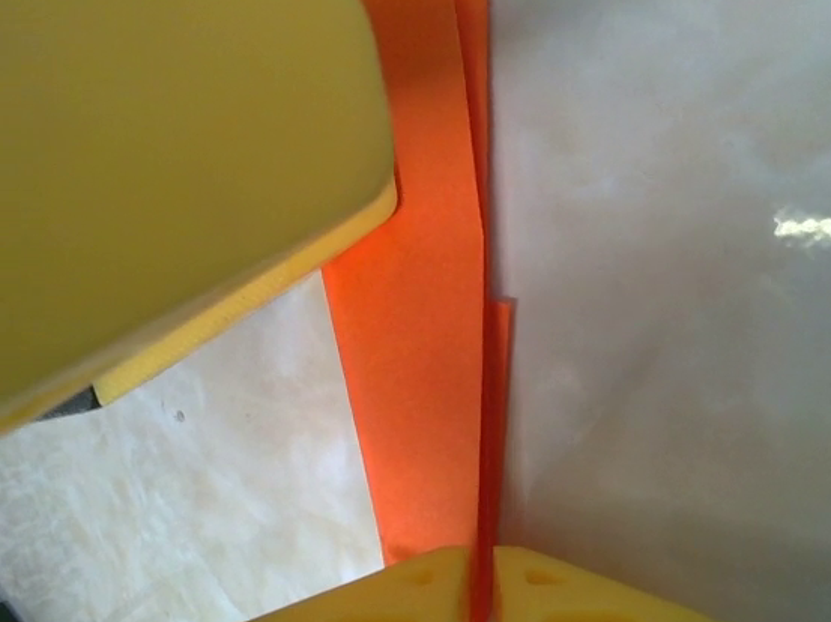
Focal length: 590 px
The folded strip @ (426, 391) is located 0.031 m from the end effector's fingertips.
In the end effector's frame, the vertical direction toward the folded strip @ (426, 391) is up.
